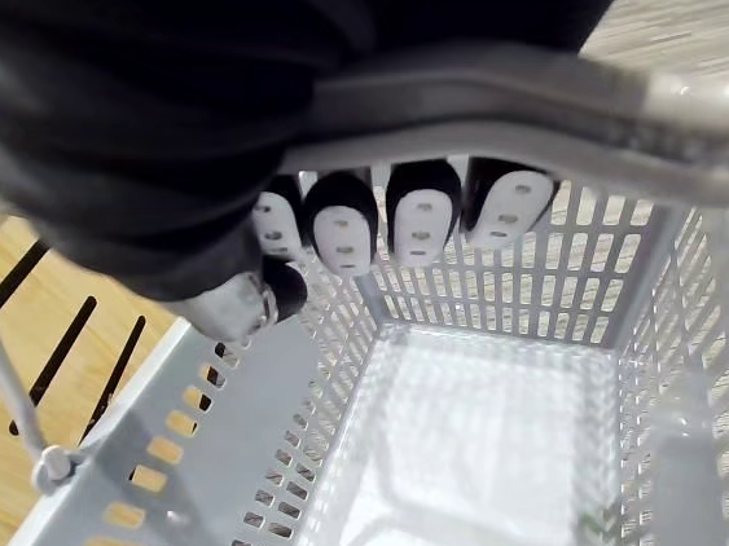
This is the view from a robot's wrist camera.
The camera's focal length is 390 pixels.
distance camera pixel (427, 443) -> I'd estimate 314 millimetres.
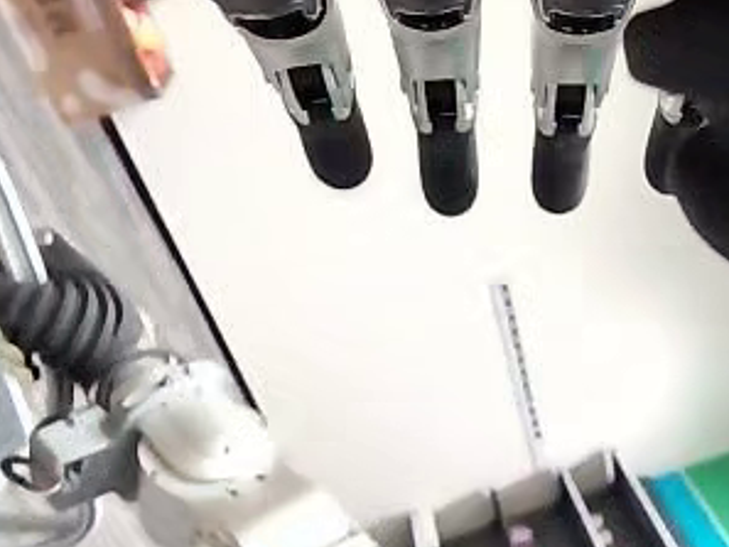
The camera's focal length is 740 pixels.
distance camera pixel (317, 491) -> I'd estimate 358 millimetres.
